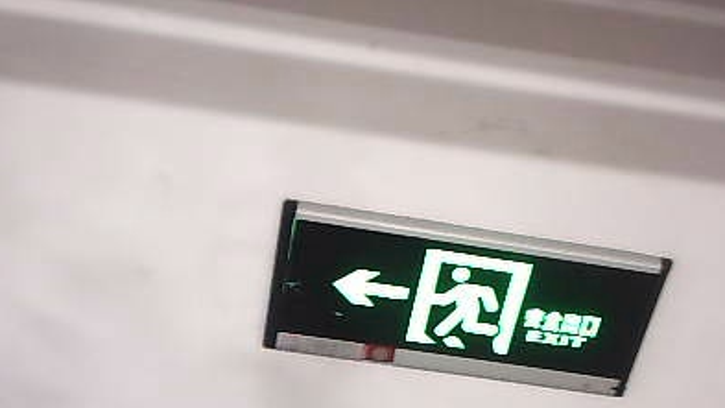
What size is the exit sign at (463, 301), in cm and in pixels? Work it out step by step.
Actual size ≈ 37.8 cm
Opposite edges: (275, 273), (644, 328)
Size in the image = √((644 − 275)² + (328 − 273)²) = 373 px
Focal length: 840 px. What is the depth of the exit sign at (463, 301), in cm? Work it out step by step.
Depth = focal length × actual size / size in the image = 840 × 37.8 / 373 = 85.1 cm
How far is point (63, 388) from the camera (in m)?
0.881
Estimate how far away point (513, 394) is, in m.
0.901
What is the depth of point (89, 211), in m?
0.783
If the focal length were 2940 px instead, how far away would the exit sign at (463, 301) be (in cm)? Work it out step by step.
Depth = focal length × actual size / size in the image = 2940 × 37.8 / 373 = 297.9 cm
